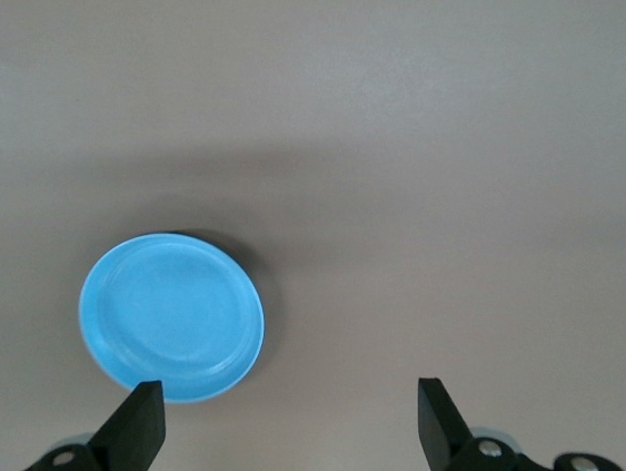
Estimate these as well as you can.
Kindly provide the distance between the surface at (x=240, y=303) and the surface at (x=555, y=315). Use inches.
13.9
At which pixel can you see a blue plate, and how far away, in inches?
(x=170, y=317), 19.1 inches
